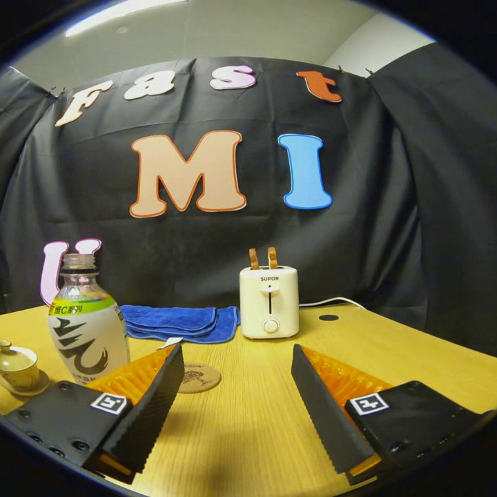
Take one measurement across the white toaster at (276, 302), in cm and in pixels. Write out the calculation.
Real span ≈ 12.8 cm
Edge pixels: (239, 302), (298, 302)
Apparent span = 298 - 239 = 59 px
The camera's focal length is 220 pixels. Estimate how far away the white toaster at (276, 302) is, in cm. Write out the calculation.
Distance from the camera = focal length * real span / apparent span = 220 * 12.8 / 59 = 47.7 cm
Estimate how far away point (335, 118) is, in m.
0.685
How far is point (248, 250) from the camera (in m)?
0.718
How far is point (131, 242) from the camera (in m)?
0.688
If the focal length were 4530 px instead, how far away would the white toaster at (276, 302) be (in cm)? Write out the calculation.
Distance from the camera = focal length * real span / apparent span = 4530 * 12.8 / 59 = 982.8 cm
